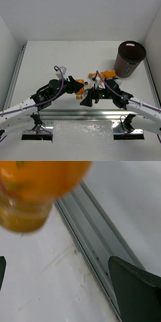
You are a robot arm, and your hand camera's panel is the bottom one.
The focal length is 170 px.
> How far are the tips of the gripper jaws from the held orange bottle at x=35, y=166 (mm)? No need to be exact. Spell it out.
ninety-two millimetres
